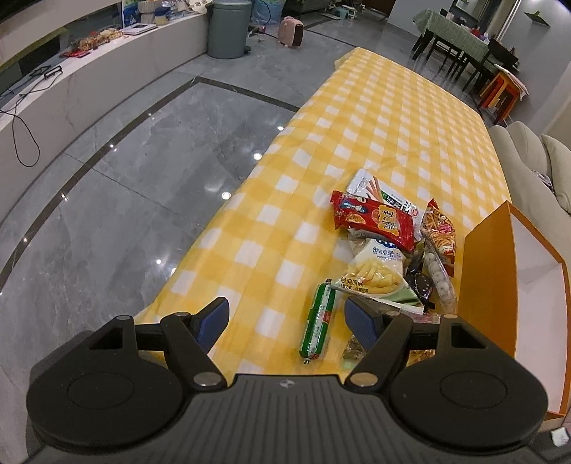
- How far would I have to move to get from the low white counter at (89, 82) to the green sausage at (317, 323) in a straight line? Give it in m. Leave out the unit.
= 1.276
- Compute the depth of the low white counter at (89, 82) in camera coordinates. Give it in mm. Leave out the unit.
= 763
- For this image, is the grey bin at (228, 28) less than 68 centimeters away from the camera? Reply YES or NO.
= NO
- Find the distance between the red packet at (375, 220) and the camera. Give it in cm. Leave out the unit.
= 31.9
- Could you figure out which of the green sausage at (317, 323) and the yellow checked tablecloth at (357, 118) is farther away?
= yellow checked tablecloth
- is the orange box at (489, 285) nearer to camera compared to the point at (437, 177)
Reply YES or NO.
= YES
